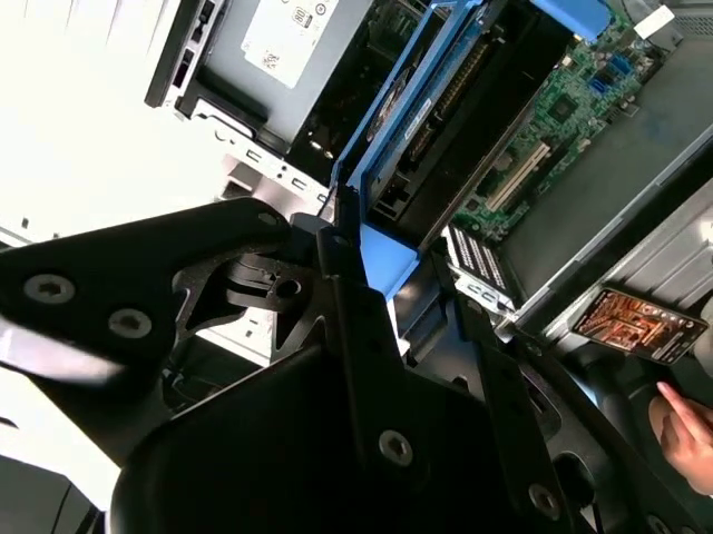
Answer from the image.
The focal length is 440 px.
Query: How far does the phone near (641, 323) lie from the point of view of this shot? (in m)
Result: 0.557 m
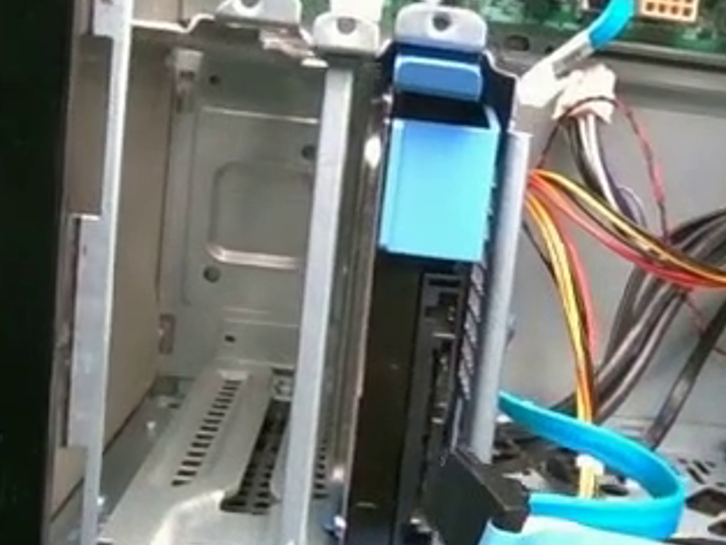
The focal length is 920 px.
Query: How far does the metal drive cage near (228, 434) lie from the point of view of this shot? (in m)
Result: 0.279 m
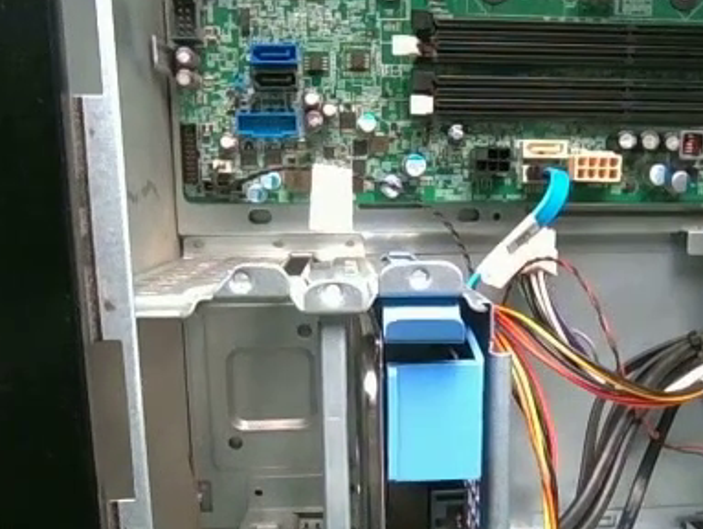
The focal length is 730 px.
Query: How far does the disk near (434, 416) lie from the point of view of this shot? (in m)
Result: 0.153 m
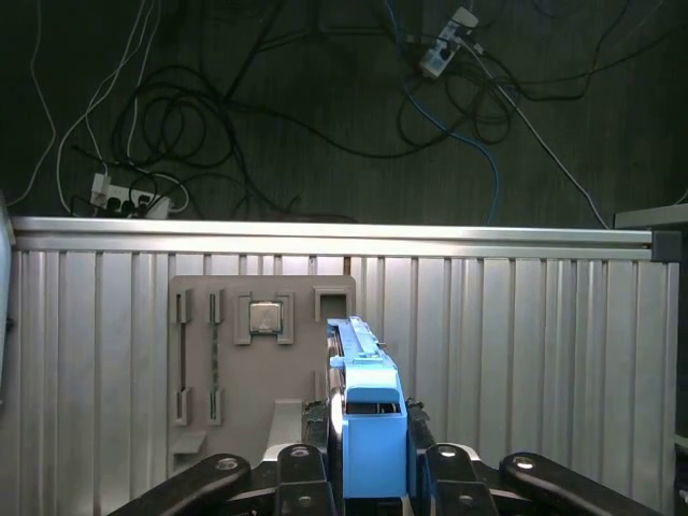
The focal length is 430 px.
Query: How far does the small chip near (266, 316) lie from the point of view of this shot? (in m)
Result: 0.466 m
